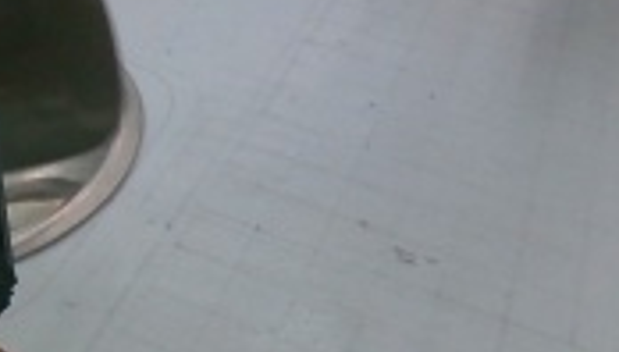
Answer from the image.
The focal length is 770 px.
hey which is further back, the surface at (382,58) or the surface at (474,247)
Answer in a sentence.
Of the surface at (382,58) and the surface at (474,247), the one with the larger depth is the surface at (382,58).
Distance of the surface at (563,222) from camera < 70 cm? True or false?
true
Camera distance of the surface at (112,158) (centimetres)? Answer in a sentence.
The depth of the surface at (112,158) is 30.6 cm.
How far is the surface at (133,247) from where the picture was taken (centimetres)? Answer in a sentence.
The picture puts the surface at (133,247) at a depth of 28.4 cm.
What distance separates the surface at (314,204) from the camera (centimetres)? Answer in a sentence.
Seen from the camera, the surface at (314,204) lies at a depth of 30.7 cm.
Is the surface at (343,325) at less than 50 cm from the camera? True or false?
true
